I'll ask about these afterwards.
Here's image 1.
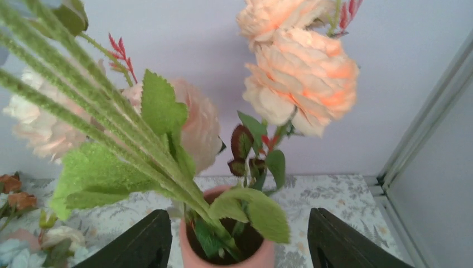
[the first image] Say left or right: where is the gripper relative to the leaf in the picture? right
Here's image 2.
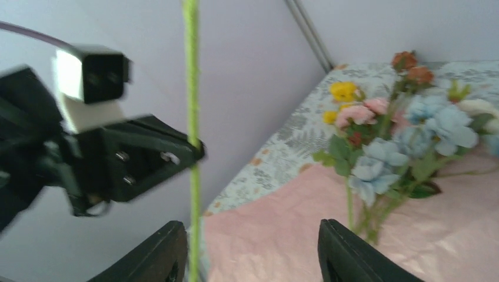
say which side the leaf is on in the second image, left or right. right
